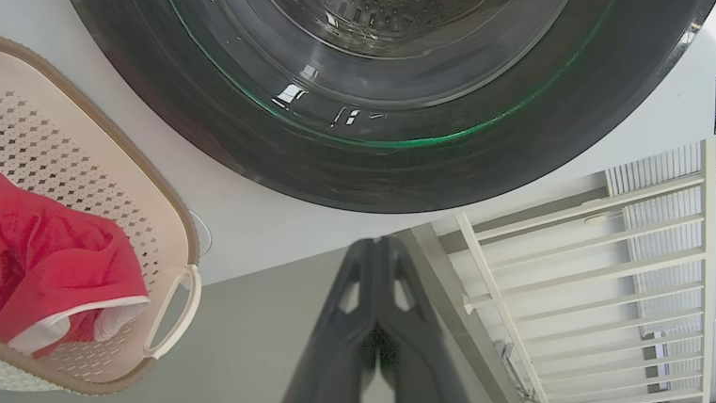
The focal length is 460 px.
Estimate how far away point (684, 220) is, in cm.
147.5
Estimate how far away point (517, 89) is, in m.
0.407
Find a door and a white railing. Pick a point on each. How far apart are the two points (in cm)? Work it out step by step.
Door: pixel (668, 36), depth ~ 33.3 cm
White railing: pixel (602, 298), depth ~ 176.8 cm
Difference in the image plane ~ 81.3 cm
Depth difference = 176.8 - 33.3 = 143.5 cm
Straight-line distance = sqrt(difference in the image plane**2 + depth difference**2) = sqrt(81.3**2 + 143.5**2) = 164.9 cm
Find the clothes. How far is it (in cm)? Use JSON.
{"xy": [8, 244], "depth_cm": 35.3}
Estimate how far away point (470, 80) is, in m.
0.422
